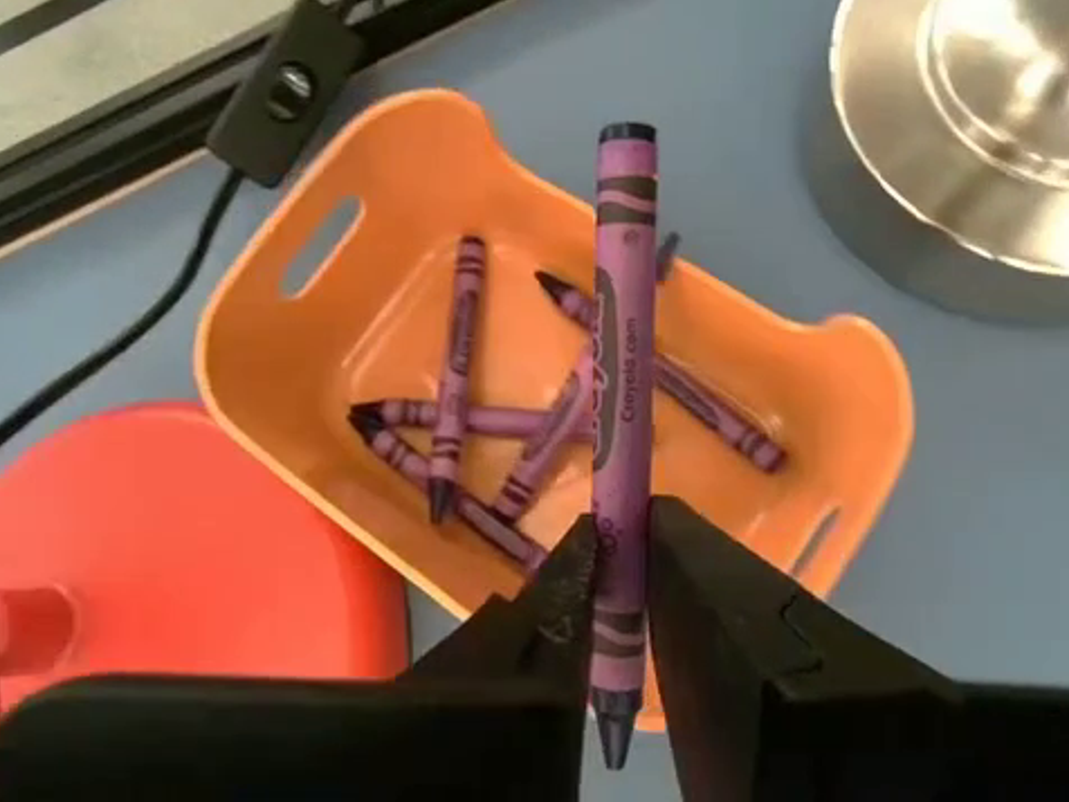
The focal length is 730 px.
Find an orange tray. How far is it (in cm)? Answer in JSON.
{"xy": [313, 351], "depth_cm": 21.5}
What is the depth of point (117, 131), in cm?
25.3
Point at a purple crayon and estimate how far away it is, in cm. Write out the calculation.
Position in the image: (454, 387)
Edges: (437, 522), (472, 237)
Size in pixels = √((472 − 437)² + (522 − 237)²) = 287 px
Physical size ≈ 8.8 cm
Distance from the camera = focal length × physical size ÷ size in pixels = 730 × 8.8 ÷ 287 = 22.4 cm
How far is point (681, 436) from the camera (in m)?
0.213
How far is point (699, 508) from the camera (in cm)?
20.8
